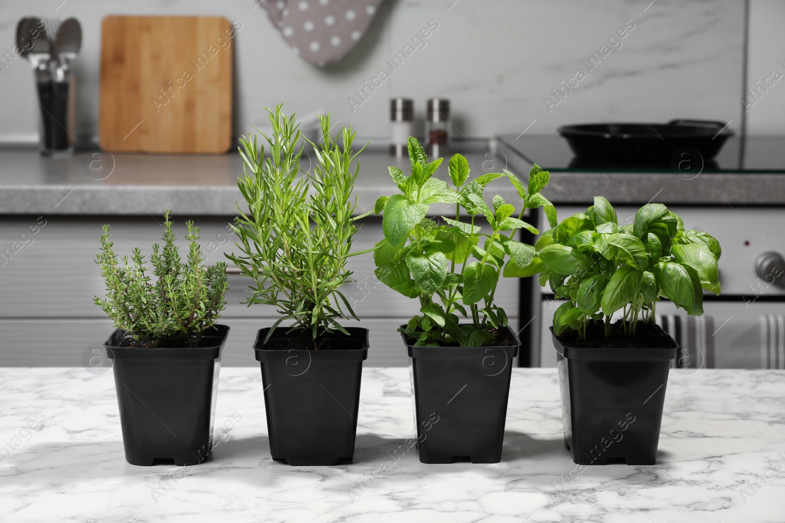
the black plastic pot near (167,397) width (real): 0.10 m.
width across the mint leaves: 0.16 m.
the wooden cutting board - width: 0.26 m.
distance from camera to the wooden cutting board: 2.21 m.
